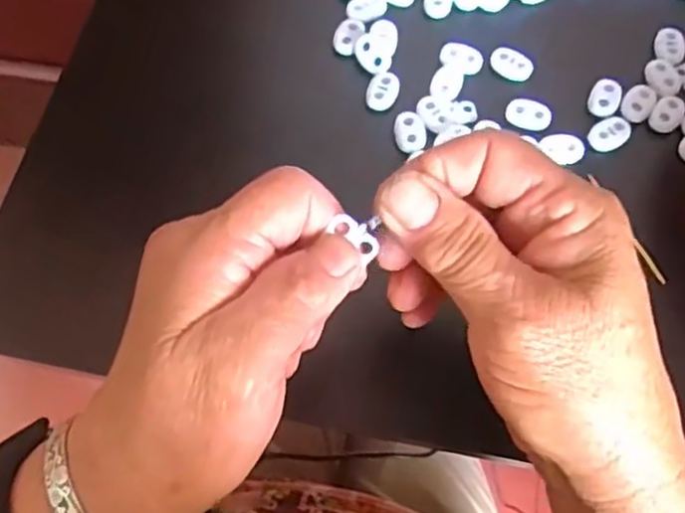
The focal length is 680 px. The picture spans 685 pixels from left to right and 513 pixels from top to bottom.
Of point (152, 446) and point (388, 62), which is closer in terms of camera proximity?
point (152, 446)

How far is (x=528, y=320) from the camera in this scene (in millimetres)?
195

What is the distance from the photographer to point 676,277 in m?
0.345

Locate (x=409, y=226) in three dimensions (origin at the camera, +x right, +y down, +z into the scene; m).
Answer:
(0.020, -0.009, 0.209)

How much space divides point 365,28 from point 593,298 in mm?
229

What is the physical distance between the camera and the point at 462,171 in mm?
217

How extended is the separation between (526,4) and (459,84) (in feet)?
0.229

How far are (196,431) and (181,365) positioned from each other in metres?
0.019

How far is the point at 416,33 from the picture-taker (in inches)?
14.60

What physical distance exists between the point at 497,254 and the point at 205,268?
8.6cm

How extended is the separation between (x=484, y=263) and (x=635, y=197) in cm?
19.3

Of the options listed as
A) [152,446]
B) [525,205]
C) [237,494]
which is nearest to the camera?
[152,446]

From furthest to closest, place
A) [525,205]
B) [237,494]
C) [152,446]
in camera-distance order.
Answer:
[237,494]
[525,205]
[152,446]

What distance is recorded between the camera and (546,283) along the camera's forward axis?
19.9 cm

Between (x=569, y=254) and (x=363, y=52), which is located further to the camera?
(x=363, y=52)

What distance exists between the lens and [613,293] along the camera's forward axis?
0.198 meters

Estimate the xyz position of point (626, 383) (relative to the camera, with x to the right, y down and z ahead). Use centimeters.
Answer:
(8.3, 3.7, 19.9)

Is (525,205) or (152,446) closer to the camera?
(152,446)

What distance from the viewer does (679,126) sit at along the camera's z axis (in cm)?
35.2

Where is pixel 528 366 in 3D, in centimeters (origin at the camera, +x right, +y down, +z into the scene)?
(5.3, 3.2, 19.7)

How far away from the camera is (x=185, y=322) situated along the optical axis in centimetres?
18.8

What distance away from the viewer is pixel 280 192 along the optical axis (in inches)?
8.18

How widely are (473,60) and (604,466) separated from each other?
0.232 meters
